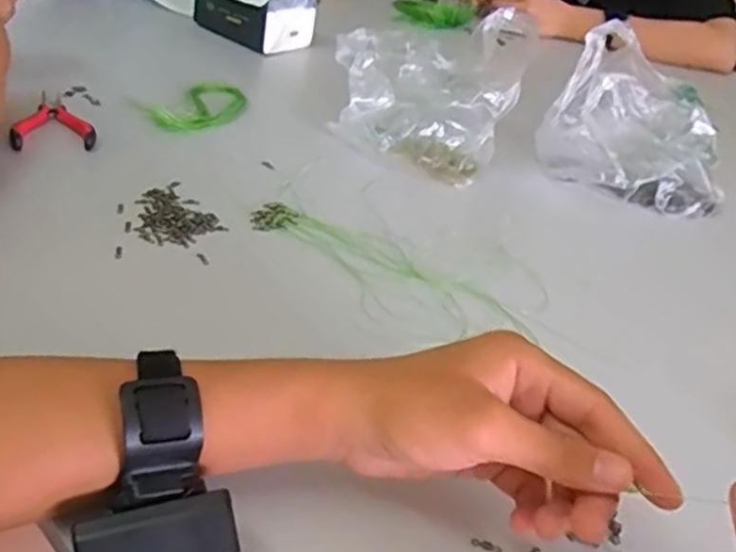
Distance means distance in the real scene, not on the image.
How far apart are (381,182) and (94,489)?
0.43 m

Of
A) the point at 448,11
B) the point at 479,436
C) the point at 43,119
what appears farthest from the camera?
the point at 448,11

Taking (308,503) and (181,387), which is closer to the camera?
(181,387)

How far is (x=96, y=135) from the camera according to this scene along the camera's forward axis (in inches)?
25.67

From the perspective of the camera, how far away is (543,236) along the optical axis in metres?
0.64

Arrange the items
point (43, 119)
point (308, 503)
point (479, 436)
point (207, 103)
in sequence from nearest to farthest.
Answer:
1. point (479, 436)
2. point (308, 503)
3. point (43, 119)
4. point (207, 103)

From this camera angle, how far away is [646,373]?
527mm

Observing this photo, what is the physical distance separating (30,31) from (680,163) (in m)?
0.88

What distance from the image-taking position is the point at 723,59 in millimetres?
1129

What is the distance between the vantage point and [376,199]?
0.65m

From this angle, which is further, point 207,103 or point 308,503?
point 207,103

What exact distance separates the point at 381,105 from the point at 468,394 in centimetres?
43.5

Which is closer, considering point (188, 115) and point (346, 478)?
point (346, 478)

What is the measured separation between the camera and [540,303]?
56.3cm

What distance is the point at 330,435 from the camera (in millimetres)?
333

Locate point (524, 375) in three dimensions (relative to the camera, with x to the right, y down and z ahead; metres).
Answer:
(0.069, 0.045, 0.340)

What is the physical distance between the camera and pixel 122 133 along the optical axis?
2.257 ft

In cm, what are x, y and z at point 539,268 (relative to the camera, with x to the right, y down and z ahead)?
(13.4, -0.6, 59.8)

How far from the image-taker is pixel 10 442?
0.29 m

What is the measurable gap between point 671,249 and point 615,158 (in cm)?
9.3

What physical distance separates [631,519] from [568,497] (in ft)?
0.31

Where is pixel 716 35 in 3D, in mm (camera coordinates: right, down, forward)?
(509, -358, 1136)

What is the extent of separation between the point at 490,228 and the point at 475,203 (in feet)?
0.13
